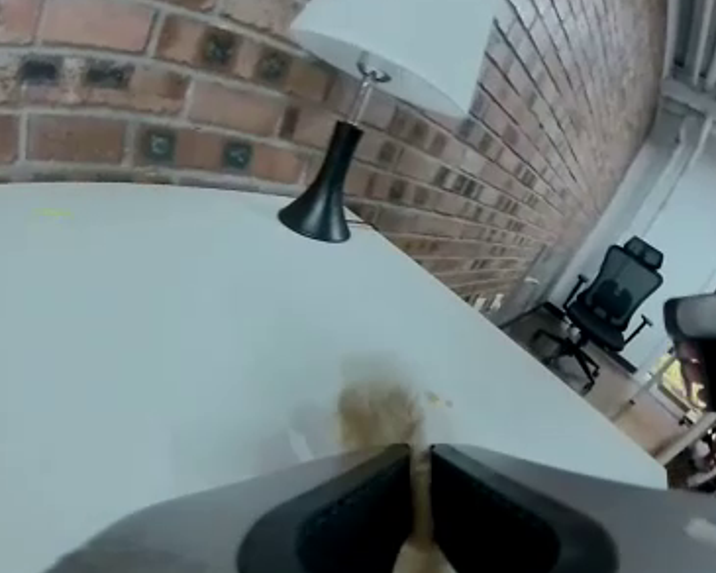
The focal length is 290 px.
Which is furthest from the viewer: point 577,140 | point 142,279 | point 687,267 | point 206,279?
point 687,267

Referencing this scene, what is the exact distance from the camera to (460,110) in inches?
10.48

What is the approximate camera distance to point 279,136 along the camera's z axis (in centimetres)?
39.1

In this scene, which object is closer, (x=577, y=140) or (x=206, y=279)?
(x=206, y=279)

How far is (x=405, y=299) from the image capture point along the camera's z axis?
30.8cm

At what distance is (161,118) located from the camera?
11.59 inches

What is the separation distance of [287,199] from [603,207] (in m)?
2.94

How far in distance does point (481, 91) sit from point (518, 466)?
69.4 centimetres

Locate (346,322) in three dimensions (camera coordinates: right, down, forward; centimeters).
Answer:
(-1.0, 2.9, 23.9)

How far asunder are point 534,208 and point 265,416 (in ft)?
4.22

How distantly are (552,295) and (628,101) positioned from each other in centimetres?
211.8

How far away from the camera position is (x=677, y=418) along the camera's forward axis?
1.84 meters

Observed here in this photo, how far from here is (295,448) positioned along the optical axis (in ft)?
0.45

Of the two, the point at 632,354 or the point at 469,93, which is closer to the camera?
the point at 469,93

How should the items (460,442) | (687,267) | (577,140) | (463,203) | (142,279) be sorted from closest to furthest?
(460,442), (142,279), (463,203), (577,140), (687,267)

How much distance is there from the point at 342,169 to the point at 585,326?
2.25 meters

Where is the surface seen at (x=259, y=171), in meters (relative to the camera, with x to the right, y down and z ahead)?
(-0.141, -0.161, 0.406)

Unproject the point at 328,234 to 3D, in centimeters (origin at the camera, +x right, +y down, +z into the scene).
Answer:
(-3.6, -6.3, 36.1)

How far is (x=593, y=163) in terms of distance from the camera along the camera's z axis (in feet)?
4.12

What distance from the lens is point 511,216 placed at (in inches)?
39.01

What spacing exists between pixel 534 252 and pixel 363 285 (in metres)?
1.52

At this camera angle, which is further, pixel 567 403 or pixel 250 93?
pixel 250 93

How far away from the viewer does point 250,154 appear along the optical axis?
383mm
